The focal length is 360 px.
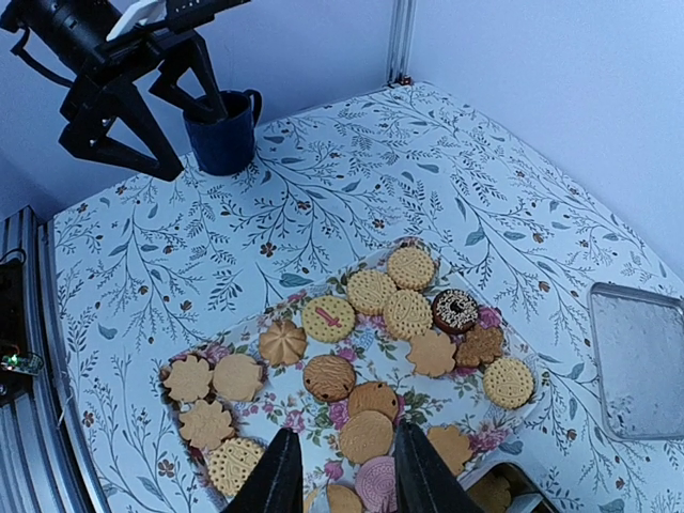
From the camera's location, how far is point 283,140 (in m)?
0.509

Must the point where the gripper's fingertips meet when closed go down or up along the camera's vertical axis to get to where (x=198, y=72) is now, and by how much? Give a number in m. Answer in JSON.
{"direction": "up", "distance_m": 0.204}

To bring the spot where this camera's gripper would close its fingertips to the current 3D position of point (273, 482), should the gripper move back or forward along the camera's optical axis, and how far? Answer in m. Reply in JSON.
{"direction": "back", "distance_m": 0.028}

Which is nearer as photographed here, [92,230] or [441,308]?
[441,308]

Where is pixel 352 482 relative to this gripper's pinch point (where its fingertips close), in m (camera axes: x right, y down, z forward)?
(0.005, 0.119, 0.144)

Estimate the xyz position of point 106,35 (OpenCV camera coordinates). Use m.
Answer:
(-0.162, -0.149, 0.181)

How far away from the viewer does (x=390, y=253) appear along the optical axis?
1.252ft

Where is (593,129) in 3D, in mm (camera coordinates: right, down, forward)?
(371, -184, 430)

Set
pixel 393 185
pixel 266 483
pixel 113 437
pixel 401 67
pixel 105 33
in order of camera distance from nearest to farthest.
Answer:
pixel 266 483 < pixel 105 33 < pixel 113 437 < pixel 393 185 < pixel 401 67

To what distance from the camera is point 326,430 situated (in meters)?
0.264

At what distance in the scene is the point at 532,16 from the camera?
0.414 metres

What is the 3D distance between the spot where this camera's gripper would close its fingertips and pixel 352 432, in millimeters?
183

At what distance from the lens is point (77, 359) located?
28.5 centimetres

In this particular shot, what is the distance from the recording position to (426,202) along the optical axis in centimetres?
43.6

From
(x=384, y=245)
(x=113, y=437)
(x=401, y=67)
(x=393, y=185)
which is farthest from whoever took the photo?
(x=401, y=67)

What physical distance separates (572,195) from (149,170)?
0.534 metres

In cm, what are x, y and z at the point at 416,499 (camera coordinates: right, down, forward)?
(1.7, 5.6, 6.9)

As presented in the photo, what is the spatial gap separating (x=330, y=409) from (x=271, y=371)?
0.196ft

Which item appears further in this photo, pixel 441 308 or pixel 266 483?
pixel 441 308

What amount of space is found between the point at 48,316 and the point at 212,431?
0.250 metres

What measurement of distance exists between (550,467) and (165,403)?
0.331 m

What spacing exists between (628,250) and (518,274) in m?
0.210

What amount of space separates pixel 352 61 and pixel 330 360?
562mm

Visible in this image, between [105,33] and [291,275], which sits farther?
[291,275]

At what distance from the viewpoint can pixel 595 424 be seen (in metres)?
0.262

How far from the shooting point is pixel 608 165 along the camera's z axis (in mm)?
431

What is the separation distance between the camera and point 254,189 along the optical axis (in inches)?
17.37
